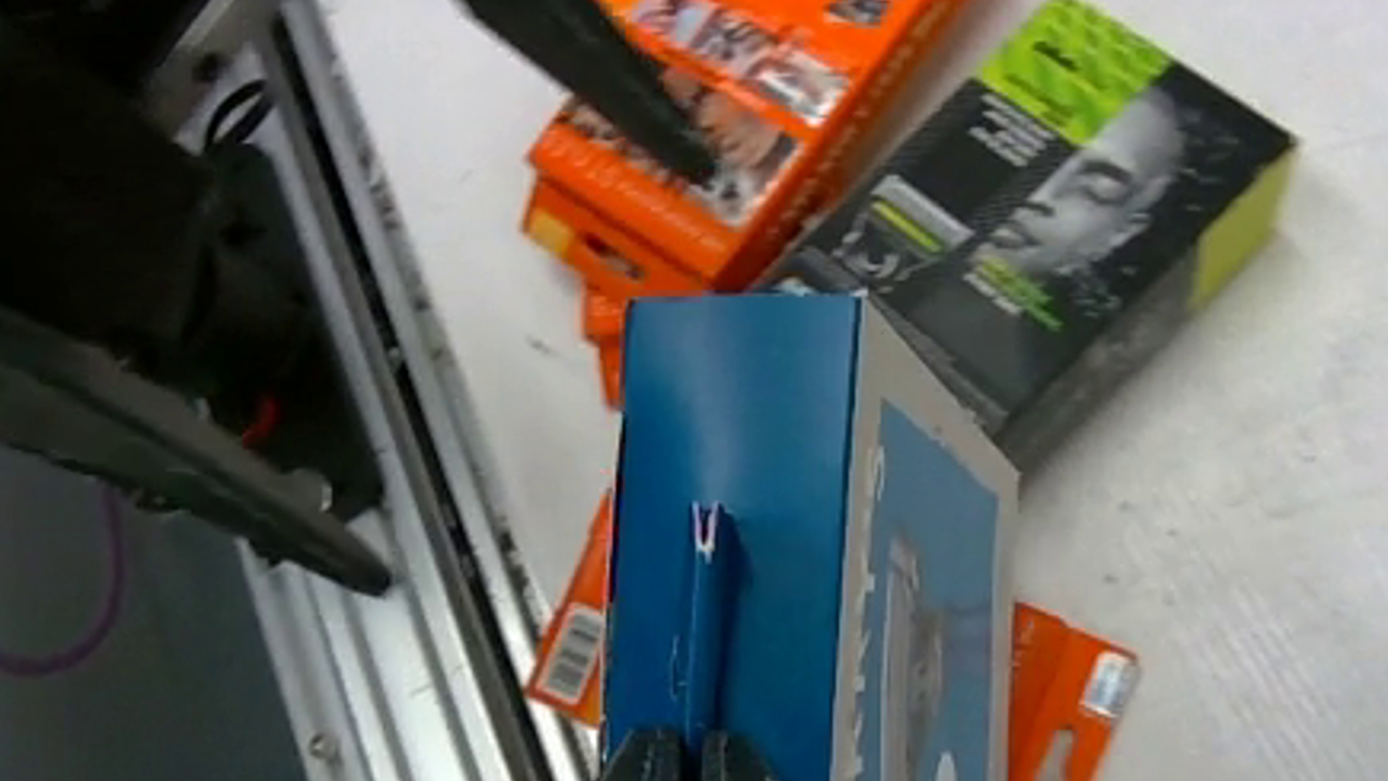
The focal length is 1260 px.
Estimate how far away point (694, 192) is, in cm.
45.3
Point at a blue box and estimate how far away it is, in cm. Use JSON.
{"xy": [789, 416], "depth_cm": 16.4}
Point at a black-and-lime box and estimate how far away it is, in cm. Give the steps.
Pixel: (1089, 186)
Endpoints: (937, 115), (1162, 340)
Apparent size = √((1162 - 937)² + (340 - 115)²) = 318 px
Actual size ≈ 10.5 cm
Depth = focal length × actual size / apparent size = 1260 × 10.5 / 318 = 41.6 cm
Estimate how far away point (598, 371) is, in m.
0.513
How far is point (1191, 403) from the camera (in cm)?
42.8
